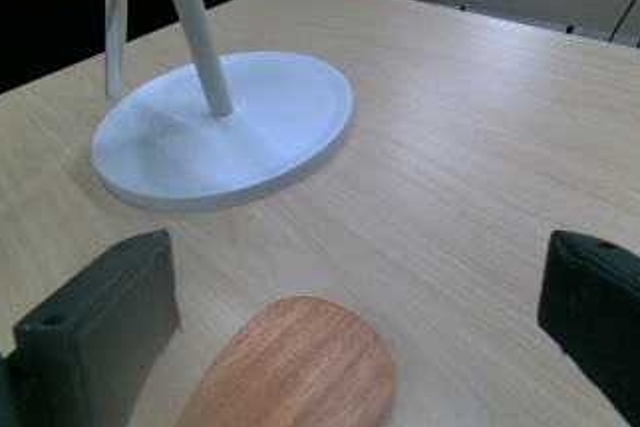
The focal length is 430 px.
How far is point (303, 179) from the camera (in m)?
0.292
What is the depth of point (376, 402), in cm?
17.6
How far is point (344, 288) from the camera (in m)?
0.226
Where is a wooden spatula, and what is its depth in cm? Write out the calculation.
Location: (289, 400)
Endpoints: (203, 378), (394, 378)
Size in the image = 394 - 203 = 191 px
Real size ≈ 8.4 cm
Depth = focal length * real size / size in the image = 430 * 8.4 / 191 = 18.9 cm
